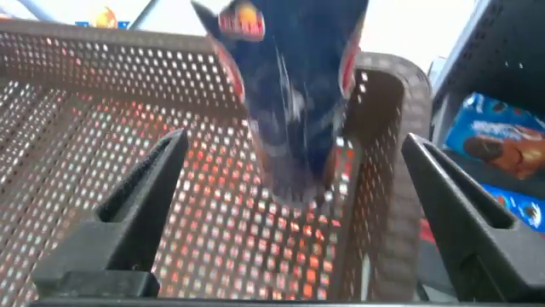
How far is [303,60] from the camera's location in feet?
0.31

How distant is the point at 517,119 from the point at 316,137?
0.50 metres

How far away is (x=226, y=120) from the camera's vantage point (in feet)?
0.98

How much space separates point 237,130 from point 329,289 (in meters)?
0.17

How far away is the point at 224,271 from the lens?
236mm

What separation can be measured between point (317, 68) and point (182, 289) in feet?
0.72

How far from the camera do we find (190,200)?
0.883 ft

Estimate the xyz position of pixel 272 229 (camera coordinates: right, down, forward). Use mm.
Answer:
(0, 63, 244)

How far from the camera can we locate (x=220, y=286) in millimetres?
231

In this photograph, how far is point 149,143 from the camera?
30.5cm

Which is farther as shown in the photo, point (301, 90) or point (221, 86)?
point (221, 86)

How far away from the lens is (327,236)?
0.23 m

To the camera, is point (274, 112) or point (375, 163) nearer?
point (274, 112)

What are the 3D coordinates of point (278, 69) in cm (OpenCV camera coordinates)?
(0.2, -3.1, 9.7)

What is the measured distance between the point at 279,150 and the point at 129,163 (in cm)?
22.8

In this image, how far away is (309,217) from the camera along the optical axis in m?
0.24

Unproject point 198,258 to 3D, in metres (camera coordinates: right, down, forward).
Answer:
(-0.064, 0.089, 0.244)

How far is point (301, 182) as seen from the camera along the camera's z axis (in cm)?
16.2

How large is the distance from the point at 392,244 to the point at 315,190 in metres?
0.05

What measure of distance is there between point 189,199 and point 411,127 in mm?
202

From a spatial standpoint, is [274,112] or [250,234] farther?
[250,234]
